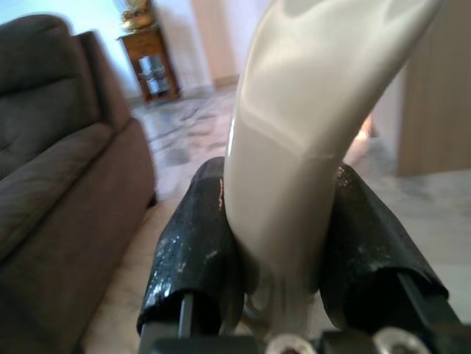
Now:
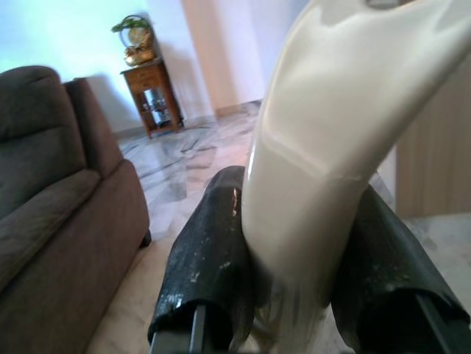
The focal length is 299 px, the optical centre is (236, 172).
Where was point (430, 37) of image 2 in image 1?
moved
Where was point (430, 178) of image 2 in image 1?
[432, 136]
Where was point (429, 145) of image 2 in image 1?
[433, 103]
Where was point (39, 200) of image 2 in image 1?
[58, 149]
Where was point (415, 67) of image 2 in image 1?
moved
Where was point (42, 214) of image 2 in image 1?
[63, 160]
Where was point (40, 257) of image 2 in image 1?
[64, 200]
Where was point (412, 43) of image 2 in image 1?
moved
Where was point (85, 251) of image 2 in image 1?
[103, 199]
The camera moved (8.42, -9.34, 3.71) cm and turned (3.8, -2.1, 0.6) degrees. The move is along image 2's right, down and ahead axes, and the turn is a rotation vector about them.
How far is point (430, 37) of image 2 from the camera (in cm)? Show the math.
Same point in image 1: it moved, so can't triangulate
Depth by eye ≈ 6.4 cm
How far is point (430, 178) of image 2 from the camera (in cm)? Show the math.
Same point in image 1: (432, 136)
Lens distortion: small
Corrected for the turn = (432, 136) rotated by (-3.8, 2.1, -0.6) degrees = (447, 153)
Shift in y = 153 - 178 = -25 px
Pixels from centre = 153 - 172 = -19 px
Depth = (focal length × move down - pixels from centre × move ahead) / shift = (299 × (-9.34) - (-19) × 3.71) / (-25) = (-2792.66 - (-70.49)) / (-25) = -2722.17 / (-25) = 108.9 cm
